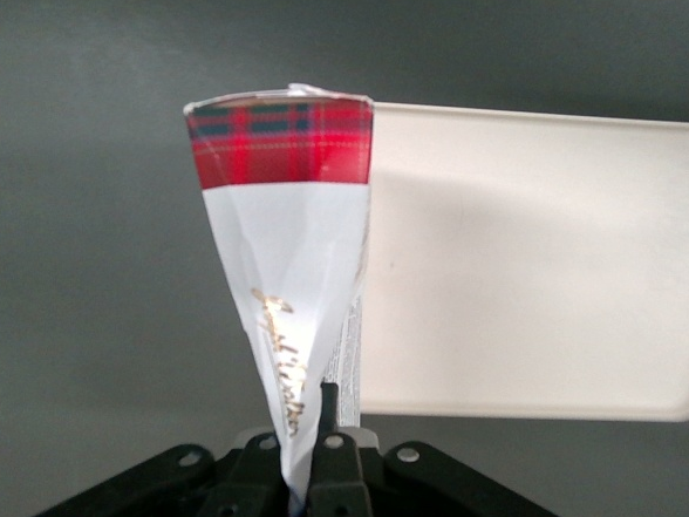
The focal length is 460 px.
The camera sees the box at (281, 252) at a depth of 11 centimeters.
The Euclidean distance from the tray at (526, 276) to the box at (281, 252) measures 32 centimeters.
The photo places the tray at (526, 276) at a depth of 38 centimeters.
The surface at (649, 0) and the surface at (16, 419) differ in depth, and the closer of them is the surface at (649, 0).
From the viewpoint of this photo, the surface at (373, 447) is 13 centimeters away.
The surface at (375, 320) sits 39 centimeters from the camera.
The depth of the surface at (572, 283) is 39 centimeters.
The depth of the surface at (31, 319) is 38 centimeters.
